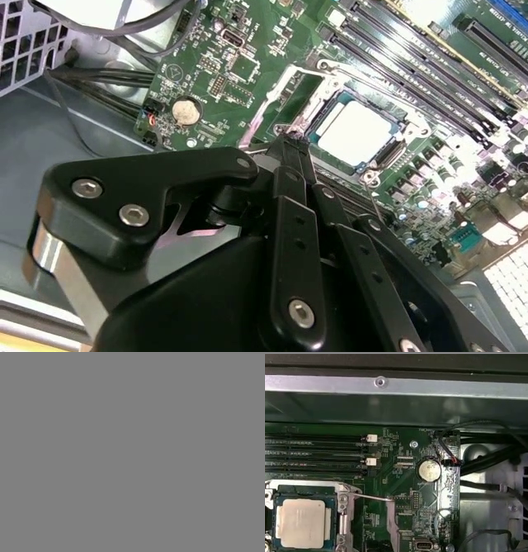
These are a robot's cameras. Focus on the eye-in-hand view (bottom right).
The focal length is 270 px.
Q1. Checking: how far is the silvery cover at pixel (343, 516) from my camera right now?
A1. 240 mm

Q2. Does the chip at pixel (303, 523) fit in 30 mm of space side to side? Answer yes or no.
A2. no

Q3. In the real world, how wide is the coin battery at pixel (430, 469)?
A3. 22 mm

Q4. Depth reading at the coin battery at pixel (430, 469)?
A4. 247 mm

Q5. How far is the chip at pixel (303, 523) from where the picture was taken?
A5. 240 mm

